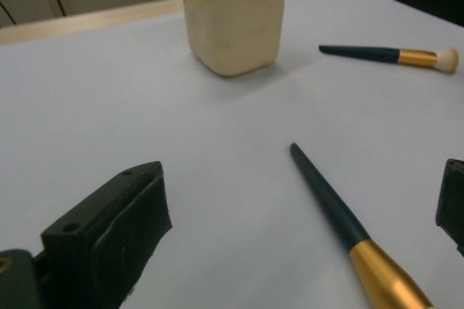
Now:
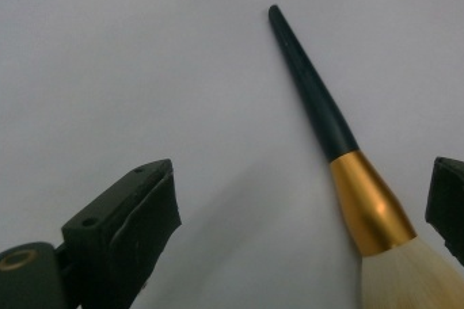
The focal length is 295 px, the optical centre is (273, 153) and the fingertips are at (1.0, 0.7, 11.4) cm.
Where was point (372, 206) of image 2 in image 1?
[389, 284]
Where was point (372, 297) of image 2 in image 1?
out of view
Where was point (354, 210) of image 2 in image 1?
[374, 289]
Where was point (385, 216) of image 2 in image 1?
[402, 291]
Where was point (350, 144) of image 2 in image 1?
[364, 235]
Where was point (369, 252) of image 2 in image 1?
out of view
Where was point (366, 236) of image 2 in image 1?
out of view
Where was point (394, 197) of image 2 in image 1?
[406, 275]
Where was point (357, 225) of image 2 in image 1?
[379, 301]
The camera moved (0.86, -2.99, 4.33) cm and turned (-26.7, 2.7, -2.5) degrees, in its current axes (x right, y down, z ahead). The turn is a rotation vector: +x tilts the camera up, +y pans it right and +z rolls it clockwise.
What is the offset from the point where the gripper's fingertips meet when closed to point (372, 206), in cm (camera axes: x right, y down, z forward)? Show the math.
Same point in image 1: (389, 284)
Lens distortion: small
Corrected for the turn = (389, 284) rotated by (26.7, -2.7, 2.5) degrees = (361, 142)
Parallax in y = 142 - 206 = -64 px
Pixels from centre = 142 - 153 = -11 px
Depth = (focal length * move down - pixels from centre * move ahead) / parallax = (295 * (-2.99) - (-11) * 4.33) / (-64) = (-882.05 - (-47.63)) / (-64) = -834.42 / (-64) = 13.0 cm
Right of the camera = (x - centre x) * depth / focal length = (372 - 273) * 13.0 / 295 = 4.4 cm
Down from the camera = (y - centre y) * depth / focal length = (206 - 153) * 13.0 / 295 = 2.3 cm
From the fingertips = (right, down, depth) - fingertips = (4.4, 2.3, 13.0) - (1.0, 0.7, 11.4) = (3.4, 1.6, 1.6) cm
Between the fingers? no
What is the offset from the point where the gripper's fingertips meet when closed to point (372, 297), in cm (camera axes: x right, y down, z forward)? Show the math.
Same point in image 1: out of view, so can't triangulate
Estimated depth ~ 12.4 cm
Right of the camera = (x - centre x) * depth / focal length = (372 - 273) * 12.4 / 295 = 4.2 cm
Down from the camera = (y - centre y) * depth / focal length = (297 - 153) * 12.4 / 295 = 6.1 cm
From the fingertips = (right, down, depth) - fingertips = (4.2, 6.1, 12.4) - (1.0, 0.7, 11.4) = (3.2, 5.4, 1.0) cm
Between the fingers? no
